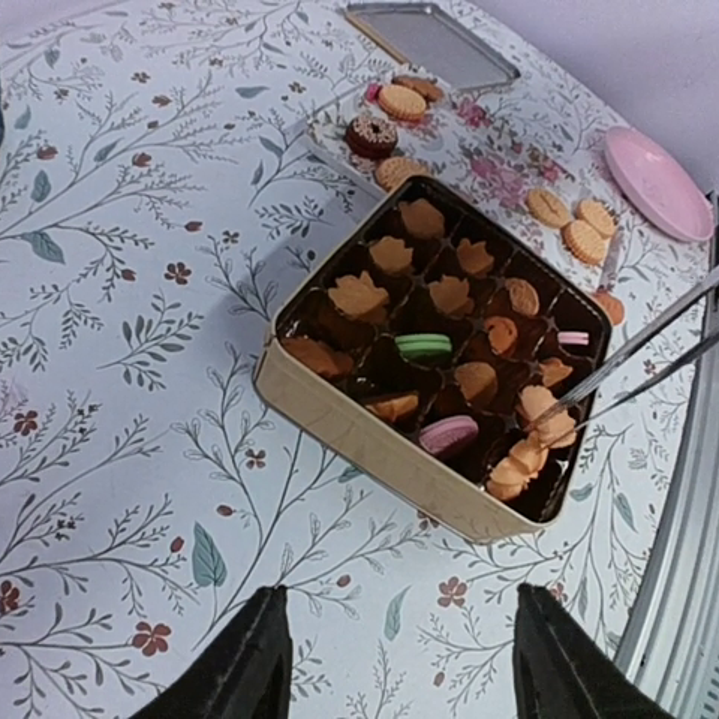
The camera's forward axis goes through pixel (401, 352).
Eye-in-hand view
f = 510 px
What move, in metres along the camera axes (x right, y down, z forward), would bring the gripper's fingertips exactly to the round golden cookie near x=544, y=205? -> (0.135, -0.190, 0.366)
